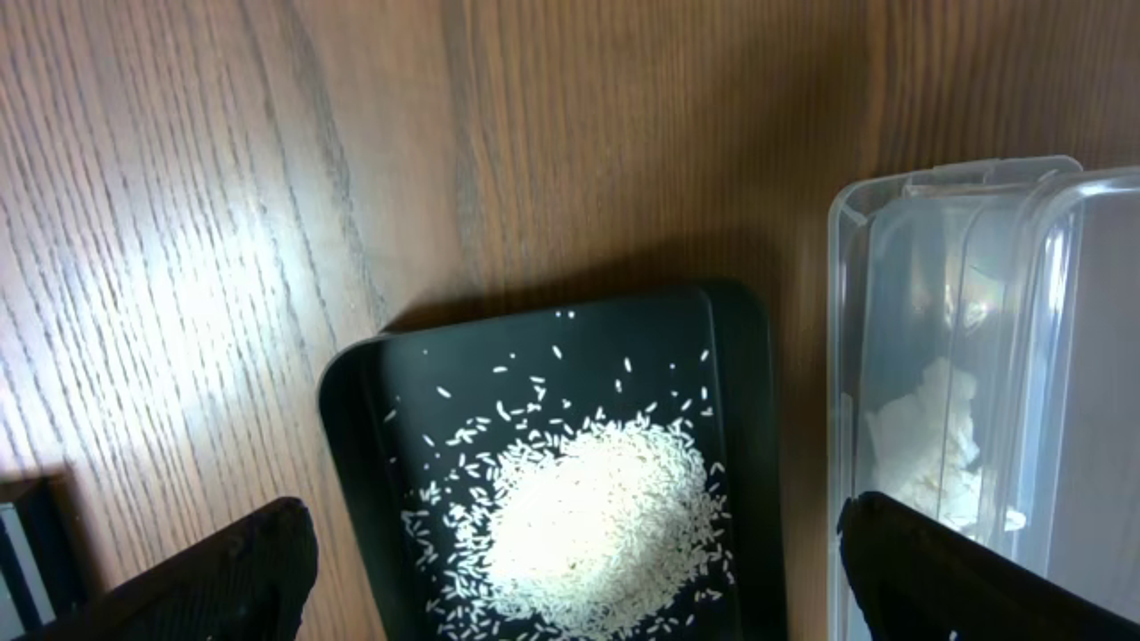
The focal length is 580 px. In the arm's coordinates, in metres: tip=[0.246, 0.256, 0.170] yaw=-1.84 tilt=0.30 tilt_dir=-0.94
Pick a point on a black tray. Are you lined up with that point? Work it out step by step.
Black tray: pixel (654, 330)
Going straight down, the gripper lands at: (499, 308)
Error right in the picture ≈ 0.074 m
Error up in the picture ≈ -0.012 m
Picture right, in the arm's axes = (cos(yaw), sin(yaw)) = (cos(-1.84), sin(-1.84)) = (-0.266, -0.964)
Picture up, in the arm's axes = (-sin(yaw), cos(yaw)) = (0.964, -0.266)
Move = error right × picture right + error up × picture up = 0.074 × (-0.266, -0.964) + (-0.012) × (0.964, -0.266) = (-0.031, -0.068) m
New position = tip + move = (0.246, 0.256) + (-0.031, -0.068) = (0.215, 0.188) m
Distance to move = √((-0.031)² + (-0.068)²) = 0.075 m
Lined up (within 0.02 m)? 0.075 ≥ 0.02, so no
